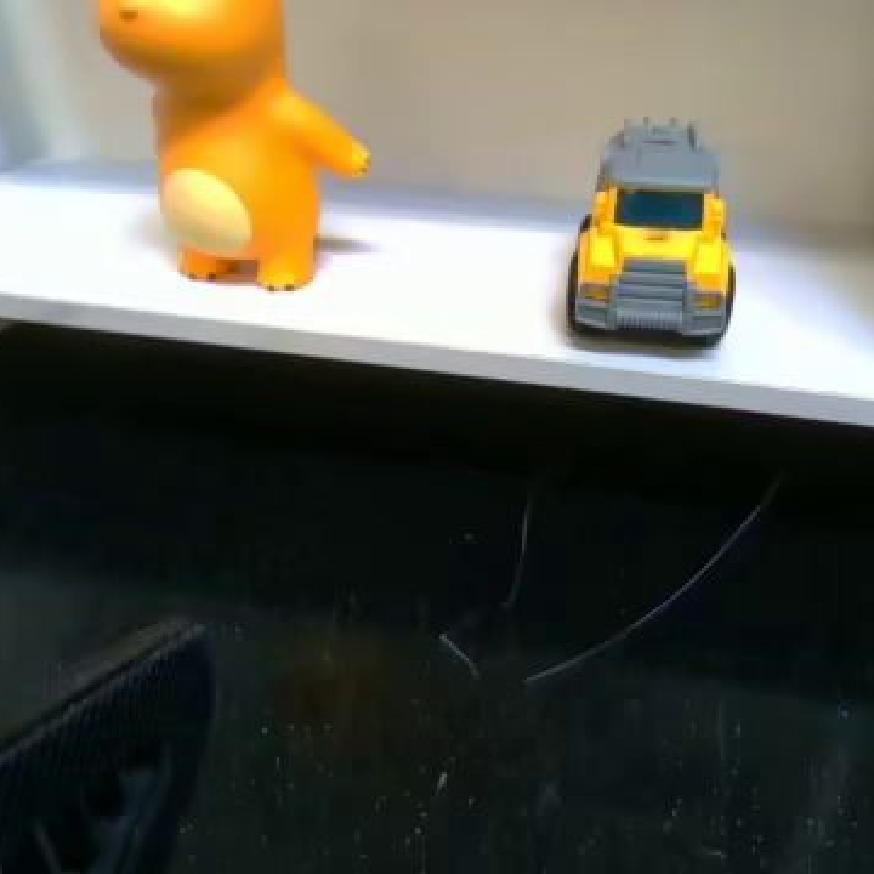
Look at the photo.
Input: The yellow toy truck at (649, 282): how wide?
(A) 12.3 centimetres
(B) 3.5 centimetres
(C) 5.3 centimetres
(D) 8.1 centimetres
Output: (C) 5.3 centimetres
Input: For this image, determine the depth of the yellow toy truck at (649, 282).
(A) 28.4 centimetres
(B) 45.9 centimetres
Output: (A) 28.4 centimetres
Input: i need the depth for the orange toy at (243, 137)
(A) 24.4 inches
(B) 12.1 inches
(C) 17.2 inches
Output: (B) 12.1 inches
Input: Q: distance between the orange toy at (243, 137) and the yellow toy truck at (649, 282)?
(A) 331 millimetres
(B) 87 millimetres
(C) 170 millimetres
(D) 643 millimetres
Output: (C) 170 millimetres
